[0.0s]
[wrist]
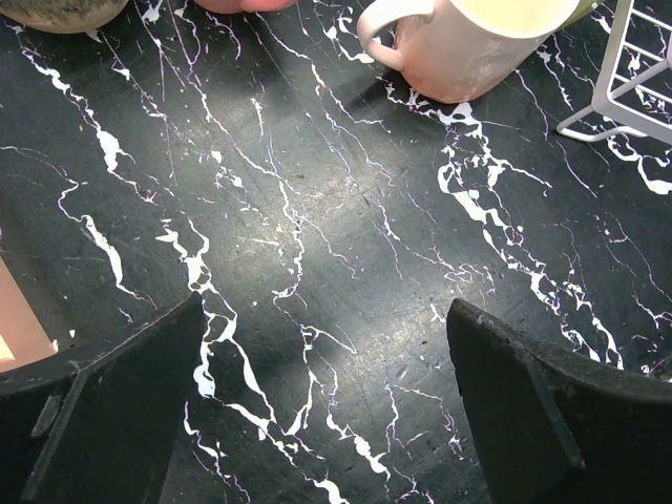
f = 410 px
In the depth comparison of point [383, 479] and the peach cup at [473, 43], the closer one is the peach cup at [473, 43].
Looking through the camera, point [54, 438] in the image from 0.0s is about 6.9 cm away.
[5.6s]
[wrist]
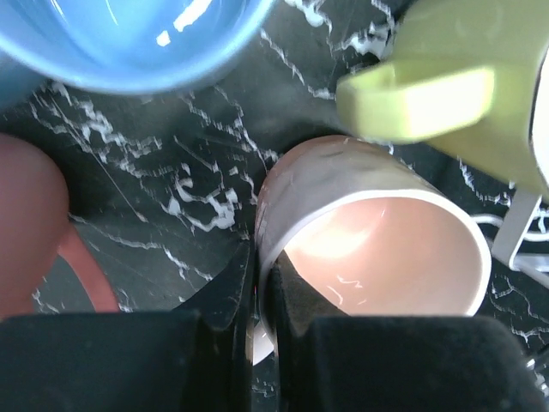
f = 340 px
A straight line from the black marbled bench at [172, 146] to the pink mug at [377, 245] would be 12.3 cm long.
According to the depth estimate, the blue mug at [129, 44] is 15.6 cm from the camera.
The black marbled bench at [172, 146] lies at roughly 18.1 cm from the camera.
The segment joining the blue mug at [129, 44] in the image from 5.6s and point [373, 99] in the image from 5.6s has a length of 12.1 cm.
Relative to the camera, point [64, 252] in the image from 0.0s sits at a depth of 25.5 cm.
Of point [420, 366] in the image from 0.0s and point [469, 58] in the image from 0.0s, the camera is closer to point [469, 58] in the image from 0.0s.
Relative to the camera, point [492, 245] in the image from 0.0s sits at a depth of 29.8 cm.
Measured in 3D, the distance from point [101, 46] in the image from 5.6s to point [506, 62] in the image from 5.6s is 15.9 cm.
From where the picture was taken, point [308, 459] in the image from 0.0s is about 26.2 cm away.
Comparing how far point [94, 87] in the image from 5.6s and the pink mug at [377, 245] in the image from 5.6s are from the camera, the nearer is point [94, 87] in the image from 5.6s.
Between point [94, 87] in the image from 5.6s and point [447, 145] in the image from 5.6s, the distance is 12.4 cm.
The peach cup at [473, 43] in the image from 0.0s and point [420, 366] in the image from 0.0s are 20.2 cm apart.
